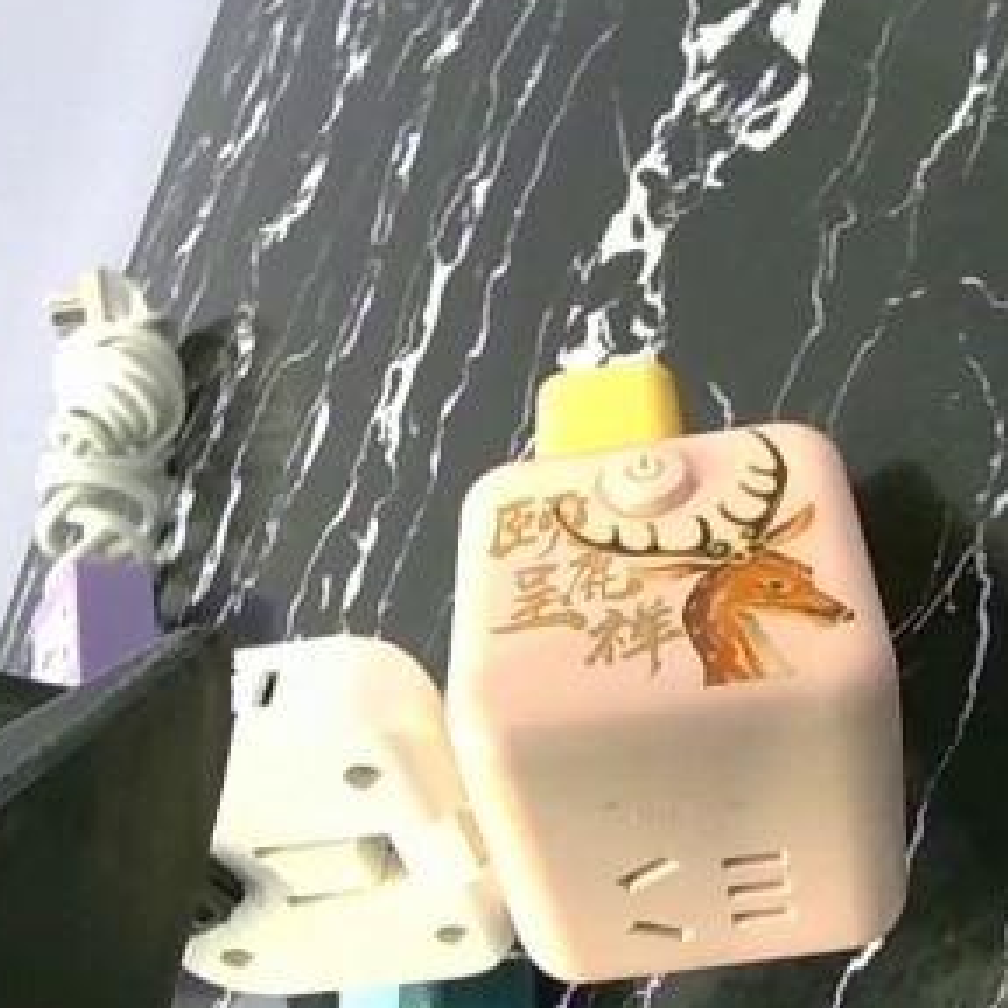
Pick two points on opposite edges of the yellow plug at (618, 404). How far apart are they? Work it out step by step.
Actual span ≈ 2.5 cm
Endpoints: (538, 418), (676, 395)
Apparent span = sqrt((676 - 538)^2 + (418 - 395)^2) = 140 px
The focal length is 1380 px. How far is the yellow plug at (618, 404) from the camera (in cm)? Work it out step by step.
Depth = focal length * actual span / apparent span = 1380 * 2.5 / 140 = 24.6 cm
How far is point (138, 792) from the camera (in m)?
0.120
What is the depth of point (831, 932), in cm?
18.8
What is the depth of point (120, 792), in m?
0.116
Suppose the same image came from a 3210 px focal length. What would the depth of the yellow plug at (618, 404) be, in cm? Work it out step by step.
Depth = focal length * actual span / apparent span = 3210 * 2.5 / 140 = 57.3 cm
